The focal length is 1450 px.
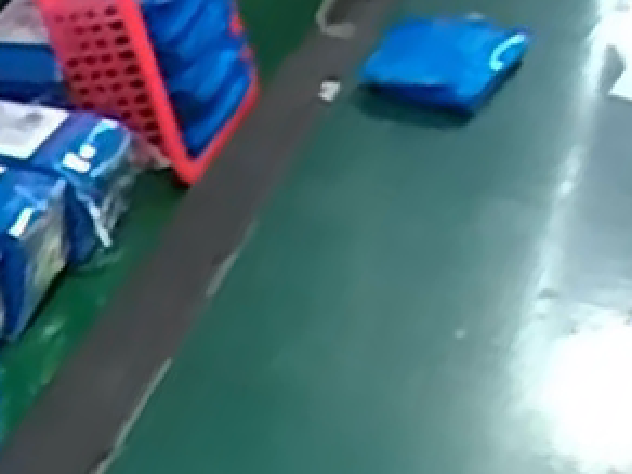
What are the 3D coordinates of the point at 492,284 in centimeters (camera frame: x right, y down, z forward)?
(9.0, 2.4, 74.3)

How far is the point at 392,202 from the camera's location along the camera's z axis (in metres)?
0.818

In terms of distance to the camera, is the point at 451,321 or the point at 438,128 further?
the point at 438,128

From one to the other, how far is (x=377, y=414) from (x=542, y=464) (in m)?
0.075

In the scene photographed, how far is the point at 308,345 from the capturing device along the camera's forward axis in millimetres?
683

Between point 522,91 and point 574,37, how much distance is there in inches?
5.50

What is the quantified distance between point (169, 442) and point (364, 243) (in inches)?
8.60

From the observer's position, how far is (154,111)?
797 mm

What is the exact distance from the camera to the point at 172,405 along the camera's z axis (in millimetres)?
623

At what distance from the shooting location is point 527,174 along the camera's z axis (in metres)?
0.861

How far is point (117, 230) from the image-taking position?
74.4 centimetres

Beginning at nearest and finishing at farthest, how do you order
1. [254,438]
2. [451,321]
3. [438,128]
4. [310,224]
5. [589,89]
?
[254,438], [451,321], [310,224], [438,128], [589,89]

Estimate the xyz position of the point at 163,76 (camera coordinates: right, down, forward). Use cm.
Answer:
(-8.3, -8.8, 79.7)

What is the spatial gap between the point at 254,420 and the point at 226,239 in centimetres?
17.7

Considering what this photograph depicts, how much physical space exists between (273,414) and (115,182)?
179 mm

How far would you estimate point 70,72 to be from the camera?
0.805 m

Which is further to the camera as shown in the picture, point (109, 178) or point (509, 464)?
point (109, 178)

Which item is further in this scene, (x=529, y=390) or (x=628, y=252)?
(x=628, y=252)

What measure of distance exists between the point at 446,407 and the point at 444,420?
1.2cm

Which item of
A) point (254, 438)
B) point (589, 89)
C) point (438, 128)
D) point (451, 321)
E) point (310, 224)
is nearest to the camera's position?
point (254, 438)

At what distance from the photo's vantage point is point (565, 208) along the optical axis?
2.749 feet

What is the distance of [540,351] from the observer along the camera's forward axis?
69.8 centimetres

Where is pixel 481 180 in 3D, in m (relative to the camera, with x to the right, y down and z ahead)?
(0.096, -0.033, 0.843)
